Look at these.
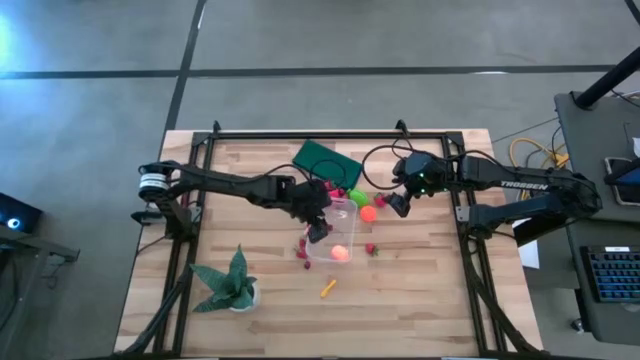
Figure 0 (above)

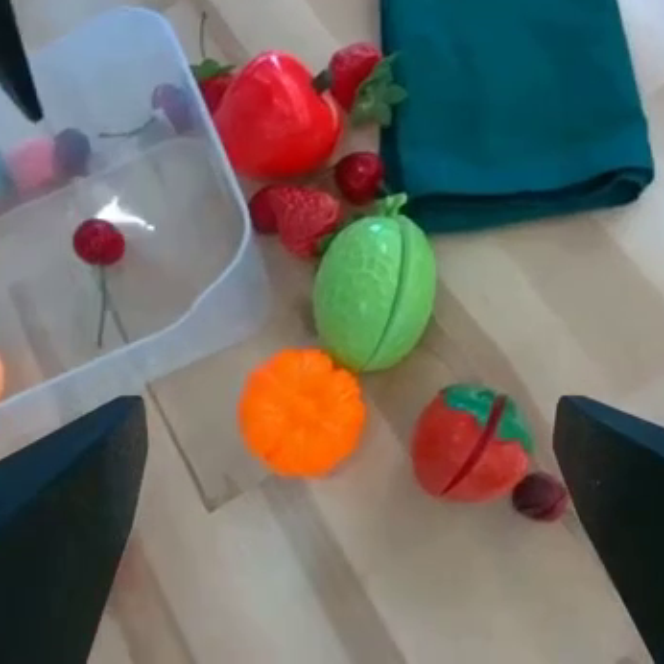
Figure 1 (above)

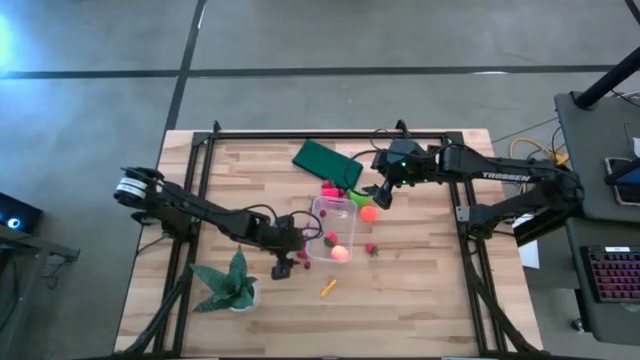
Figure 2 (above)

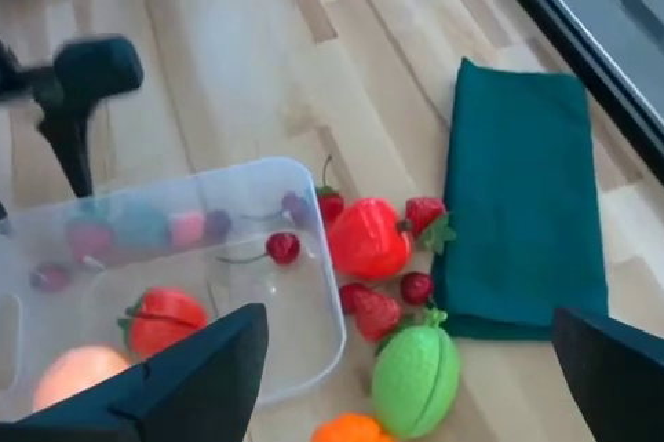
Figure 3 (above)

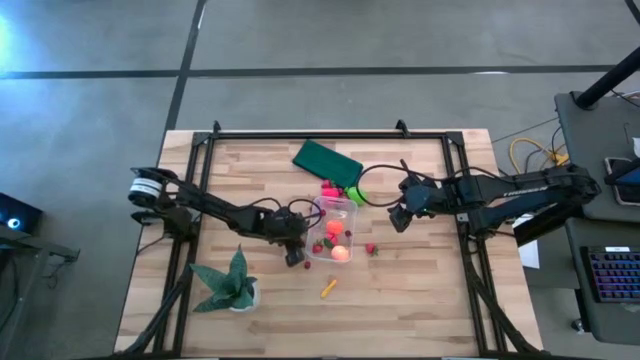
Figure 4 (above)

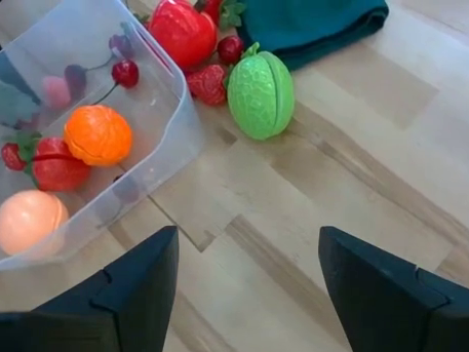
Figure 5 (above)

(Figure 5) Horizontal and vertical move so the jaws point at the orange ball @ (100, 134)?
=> Left by 10.7 centimeters, up by 0.2 centimeters
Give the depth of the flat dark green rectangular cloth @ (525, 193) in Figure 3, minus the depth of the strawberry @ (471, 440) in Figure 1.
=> 11.9 centimeters
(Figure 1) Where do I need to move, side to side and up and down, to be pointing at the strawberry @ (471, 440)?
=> Right by 4.8 centimeters, down by 6.7 centimeters
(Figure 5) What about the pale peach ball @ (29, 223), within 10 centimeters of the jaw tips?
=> No
